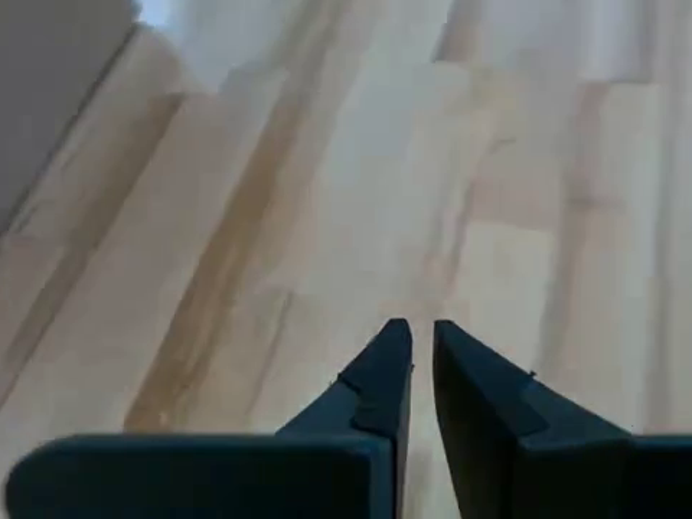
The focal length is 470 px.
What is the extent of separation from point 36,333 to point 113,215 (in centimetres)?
7.6

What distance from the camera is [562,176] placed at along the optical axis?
233 millimetres

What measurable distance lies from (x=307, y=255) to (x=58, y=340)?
13.9cm

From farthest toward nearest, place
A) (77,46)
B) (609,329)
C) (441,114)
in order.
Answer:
(77,46) > (441,114) > (609,329)

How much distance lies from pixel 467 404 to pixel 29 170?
0.33m

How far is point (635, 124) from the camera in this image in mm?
236

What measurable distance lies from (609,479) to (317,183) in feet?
0.79

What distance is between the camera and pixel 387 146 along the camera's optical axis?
0.876 feet

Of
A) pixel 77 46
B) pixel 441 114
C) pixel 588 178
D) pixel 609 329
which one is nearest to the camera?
pixel 609 329

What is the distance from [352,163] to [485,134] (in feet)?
0.25

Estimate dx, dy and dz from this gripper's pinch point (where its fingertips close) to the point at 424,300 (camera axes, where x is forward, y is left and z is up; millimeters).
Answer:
(112, -19, 1)

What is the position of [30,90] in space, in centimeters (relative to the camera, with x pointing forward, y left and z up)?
(30.1, 19.3, 10.4)

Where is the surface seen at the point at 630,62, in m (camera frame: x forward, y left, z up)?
(0.254, -0.163, 0.113)

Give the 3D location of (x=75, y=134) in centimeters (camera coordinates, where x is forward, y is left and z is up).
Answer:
(32.8, 18.1, 8.4)

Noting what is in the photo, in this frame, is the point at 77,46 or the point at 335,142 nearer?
the point at 335,142

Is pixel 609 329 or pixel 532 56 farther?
pixel 532 56

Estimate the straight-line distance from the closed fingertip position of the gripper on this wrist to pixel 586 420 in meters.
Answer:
0.05

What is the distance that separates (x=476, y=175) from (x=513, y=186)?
0.02 m

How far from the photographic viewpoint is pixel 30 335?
262mm

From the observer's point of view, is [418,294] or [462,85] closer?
[418,294]

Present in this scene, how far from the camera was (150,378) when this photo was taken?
0.769 feet

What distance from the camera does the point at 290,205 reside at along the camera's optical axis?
0.864ft

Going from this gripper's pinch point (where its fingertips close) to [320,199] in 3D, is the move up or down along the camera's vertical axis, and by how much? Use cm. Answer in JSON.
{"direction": "up", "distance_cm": 5.3}

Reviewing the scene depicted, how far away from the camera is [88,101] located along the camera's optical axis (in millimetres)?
341

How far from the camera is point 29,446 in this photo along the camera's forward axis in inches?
9.15

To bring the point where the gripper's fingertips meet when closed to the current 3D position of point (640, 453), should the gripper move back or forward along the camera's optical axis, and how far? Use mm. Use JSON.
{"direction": "back", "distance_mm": 75}

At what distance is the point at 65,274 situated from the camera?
0.903ft
